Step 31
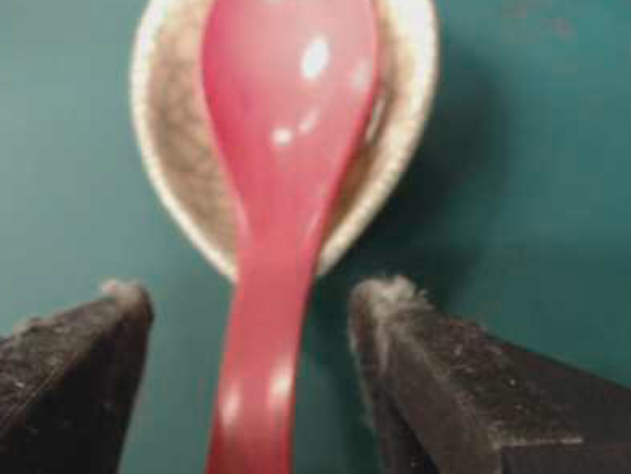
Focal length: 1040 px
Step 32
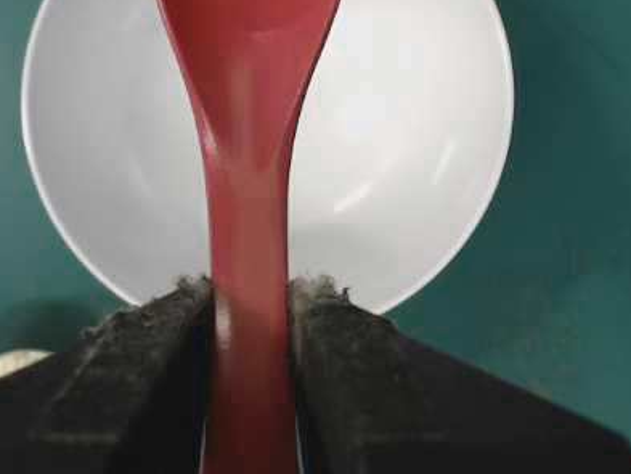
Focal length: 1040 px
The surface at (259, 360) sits 6 in from the camera.
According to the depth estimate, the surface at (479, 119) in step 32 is 13 in from the camera.
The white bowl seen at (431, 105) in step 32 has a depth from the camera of 14 in.
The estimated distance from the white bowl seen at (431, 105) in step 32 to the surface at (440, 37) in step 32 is 1 in.
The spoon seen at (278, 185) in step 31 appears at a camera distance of 8 in.
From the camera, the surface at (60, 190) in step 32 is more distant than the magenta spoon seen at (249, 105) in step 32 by 6 in.
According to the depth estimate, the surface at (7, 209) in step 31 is 10 in from the camera.
